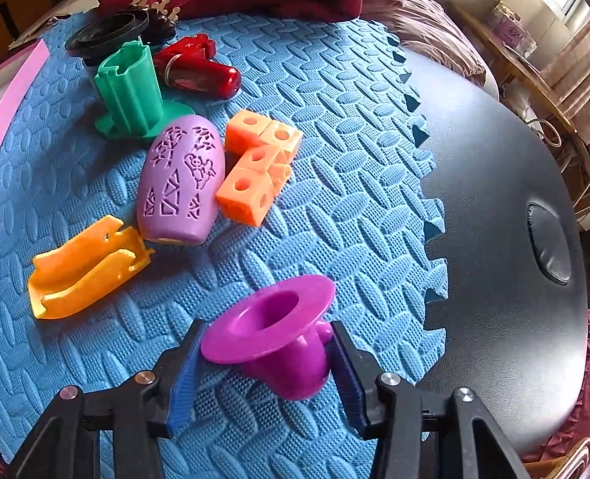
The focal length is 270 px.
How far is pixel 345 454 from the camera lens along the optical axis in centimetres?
11.0

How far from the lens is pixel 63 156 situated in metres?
0.13

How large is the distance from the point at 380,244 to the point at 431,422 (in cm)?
10.6

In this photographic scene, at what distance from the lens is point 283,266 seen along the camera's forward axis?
138 millimetres

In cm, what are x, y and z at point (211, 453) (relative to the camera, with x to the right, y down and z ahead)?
(-3.9, 10.7, 9.8)

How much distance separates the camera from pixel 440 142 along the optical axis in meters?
0.21

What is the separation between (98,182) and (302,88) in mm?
162

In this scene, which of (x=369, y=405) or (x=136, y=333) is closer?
(x=369, y=405)

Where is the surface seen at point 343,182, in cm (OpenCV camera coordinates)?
(3.0, -3.6, 16.5)

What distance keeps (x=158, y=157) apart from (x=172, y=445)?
5.71 inches

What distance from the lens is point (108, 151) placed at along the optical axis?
5.52 inches

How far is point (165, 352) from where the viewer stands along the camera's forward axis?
3.34 inches

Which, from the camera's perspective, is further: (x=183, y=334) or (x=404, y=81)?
(x=404, y=81)

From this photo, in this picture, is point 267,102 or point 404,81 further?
point 404,81

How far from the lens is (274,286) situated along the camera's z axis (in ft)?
0.38

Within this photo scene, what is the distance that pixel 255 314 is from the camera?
111mm

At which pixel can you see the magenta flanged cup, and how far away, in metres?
[273,336], 0.083 metres

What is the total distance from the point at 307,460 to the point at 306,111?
21.9 cm

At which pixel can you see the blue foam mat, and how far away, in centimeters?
(339,124), 18.2 centimeters
